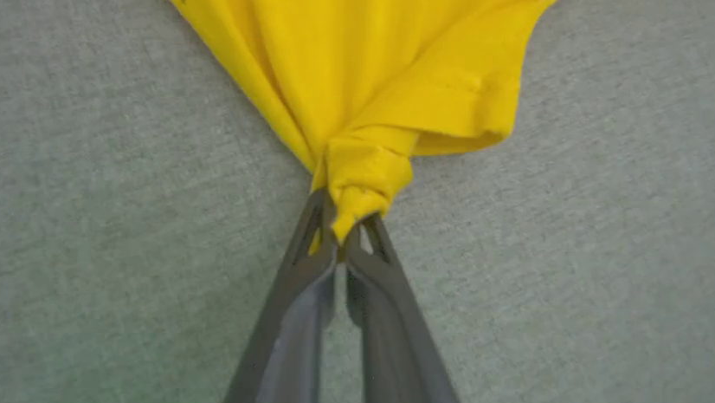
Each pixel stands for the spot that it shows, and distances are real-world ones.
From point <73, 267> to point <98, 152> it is 1.1 inches.
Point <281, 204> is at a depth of 4.3 inches.
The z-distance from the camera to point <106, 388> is 3.7 inches.
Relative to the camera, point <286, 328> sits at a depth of 2.7 inches.
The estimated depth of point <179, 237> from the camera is 4.0 inches.
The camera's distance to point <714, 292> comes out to 6.1 inches.
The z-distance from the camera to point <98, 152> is 3.9 inches.
